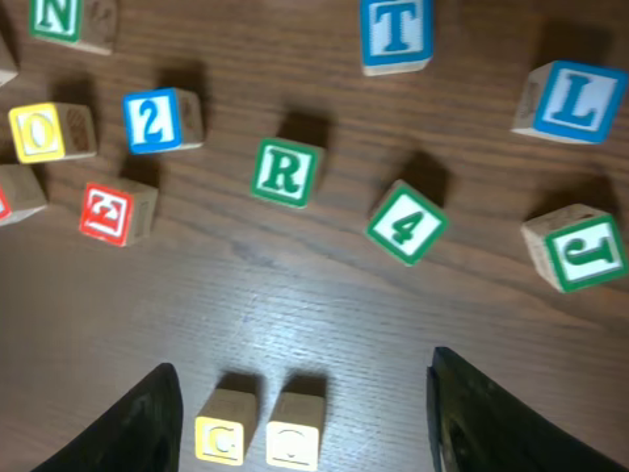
<question>Does the green-edged cube near <409, 224> need moving right or left to be centred horizontally in the frame?</question>
<answer>left</answer>
<question>On screen, relative to the green-edged cube near <409, 224>, is the plain yellow block near <294, 425> up or down?</question>
<answer>down</answer>
<question>When the plain yellow block near <294, 425> is moved to the green-edged cube near <409, 224>, does it go right or left in the photo?</question>
<answer>right</answer>
